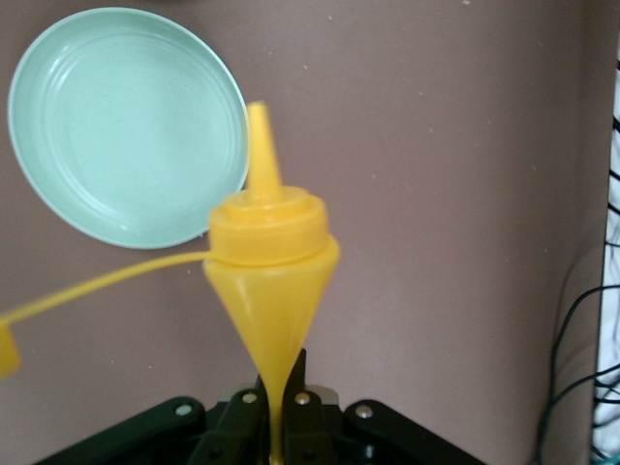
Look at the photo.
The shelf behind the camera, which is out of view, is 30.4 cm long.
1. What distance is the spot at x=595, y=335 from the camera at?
about 464 mm
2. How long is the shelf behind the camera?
30.4 cm
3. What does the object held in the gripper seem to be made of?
Soft plastic
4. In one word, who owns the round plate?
Unknown
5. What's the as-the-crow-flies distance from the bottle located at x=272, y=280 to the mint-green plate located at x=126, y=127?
about 299 mm
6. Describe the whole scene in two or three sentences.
A black gripper at the bottom of the photo holds a yellow squeeze bottle with a pointed nozzle and a strap extending to the left. A round mint-green plate lies on a plain brownish surface at the upper left. Dark cables are visible along the right edge, against a white area.
